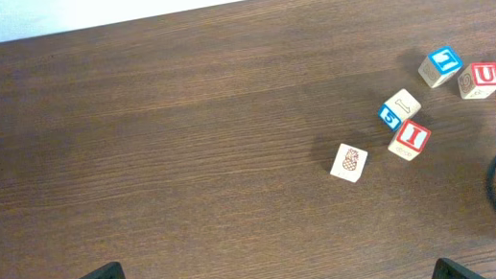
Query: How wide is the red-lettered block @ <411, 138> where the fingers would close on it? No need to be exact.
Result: 3 cm
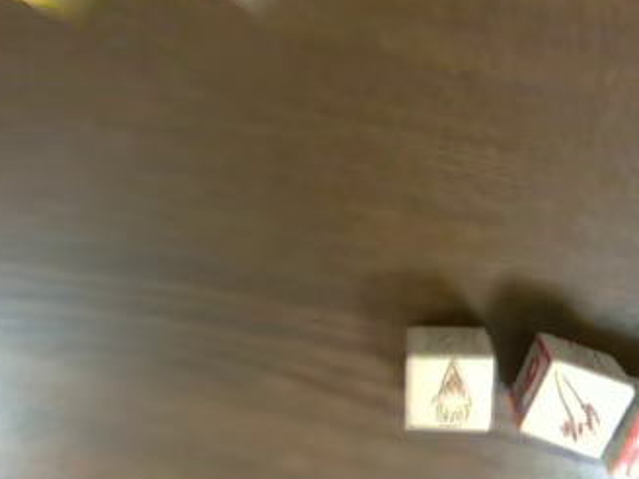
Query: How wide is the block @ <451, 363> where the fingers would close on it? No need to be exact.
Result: 3 cm
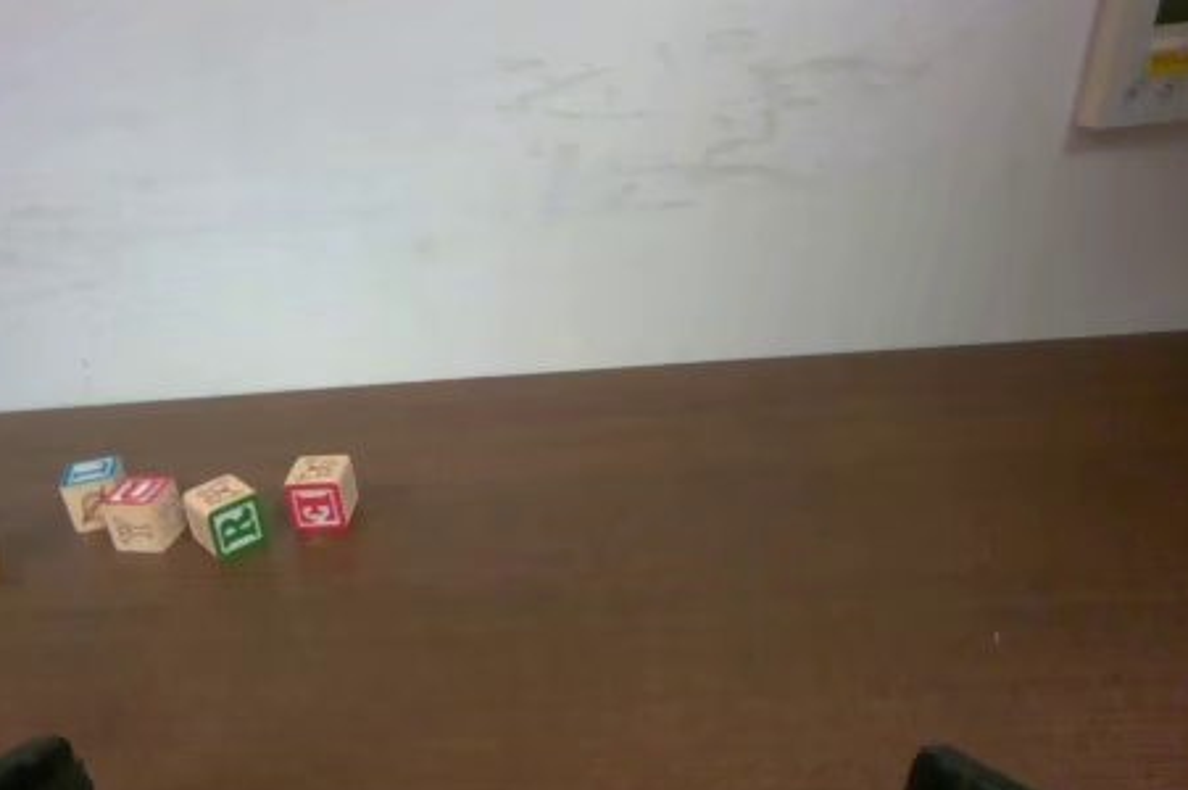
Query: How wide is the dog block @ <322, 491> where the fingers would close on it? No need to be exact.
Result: 4 cm
